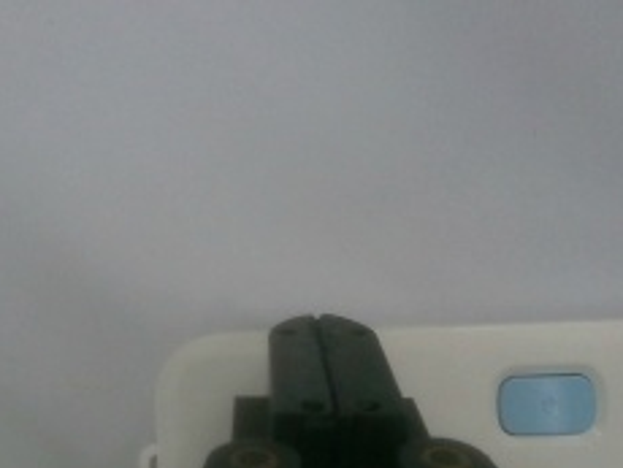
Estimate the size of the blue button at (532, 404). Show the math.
True size ≈ 1.8 cm
Edge pixels: (499, 404), (594, 404)
Size in the image = 594 − 499 = 95 px
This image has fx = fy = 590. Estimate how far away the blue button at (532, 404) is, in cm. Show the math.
Depth = focal length × true size ÷ size in the image = 590 × 1.8 ÷ 95 = 11.2 cm
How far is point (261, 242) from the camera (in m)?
0.142
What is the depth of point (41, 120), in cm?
14.3
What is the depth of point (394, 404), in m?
0.081
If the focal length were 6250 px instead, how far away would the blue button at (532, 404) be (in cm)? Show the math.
Depth = focal length × true size ÷ size in the image = 6250 × 1.8 ÷ 95 = 118.4 cm
